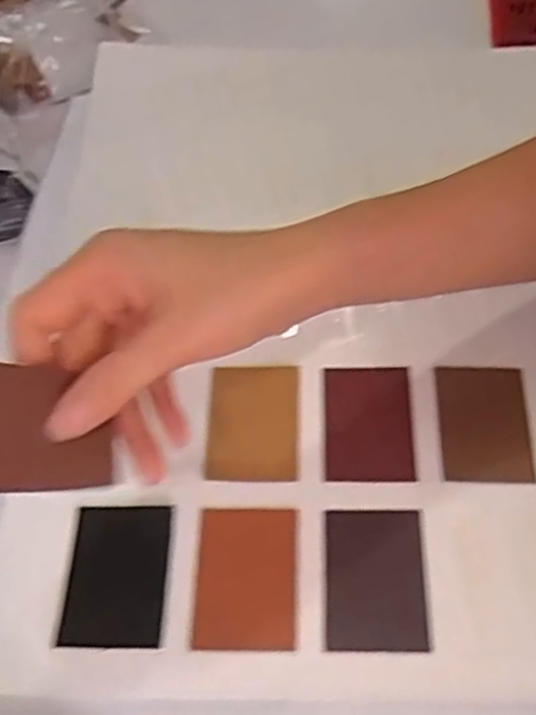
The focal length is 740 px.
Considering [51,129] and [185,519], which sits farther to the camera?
[51,129]

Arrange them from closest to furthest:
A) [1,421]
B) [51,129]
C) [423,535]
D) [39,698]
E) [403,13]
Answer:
[1,421] → [39,698] → [423,535] → [51,129] → [403,13]

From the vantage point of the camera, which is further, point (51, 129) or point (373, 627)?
point (51, 129)

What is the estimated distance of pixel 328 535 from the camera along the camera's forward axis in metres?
0.354

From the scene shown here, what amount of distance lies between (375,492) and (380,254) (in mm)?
121

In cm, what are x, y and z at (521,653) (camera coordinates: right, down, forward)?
(11.2, 13.2, 31.7)

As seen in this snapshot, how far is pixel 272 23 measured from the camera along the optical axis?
0.714 m

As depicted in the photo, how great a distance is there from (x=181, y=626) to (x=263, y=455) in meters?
0.092

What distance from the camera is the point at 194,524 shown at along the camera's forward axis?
0.361 metres

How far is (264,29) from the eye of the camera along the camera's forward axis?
709mm

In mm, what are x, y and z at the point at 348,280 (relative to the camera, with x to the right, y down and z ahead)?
(34, -31, 315)

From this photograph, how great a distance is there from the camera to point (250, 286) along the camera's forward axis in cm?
29.0

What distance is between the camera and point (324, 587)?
33.9 cm

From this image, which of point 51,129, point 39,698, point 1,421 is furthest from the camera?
point 51,129

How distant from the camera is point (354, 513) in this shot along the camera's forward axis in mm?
359

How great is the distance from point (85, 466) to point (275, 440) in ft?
0.381

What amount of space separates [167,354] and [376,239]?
10.0 cm

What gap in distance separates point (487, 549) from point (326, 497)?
0.267 feet

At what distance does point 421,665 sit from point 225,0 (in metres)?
0.580

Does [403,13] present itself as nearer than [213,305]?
No

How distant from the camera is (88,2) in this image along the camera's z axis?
1.840 feet

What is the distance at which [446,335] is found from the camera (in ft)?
1.365

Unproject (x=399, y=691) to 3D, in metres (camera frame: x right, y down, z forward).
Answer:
(0.057, 0.145, 0.310)
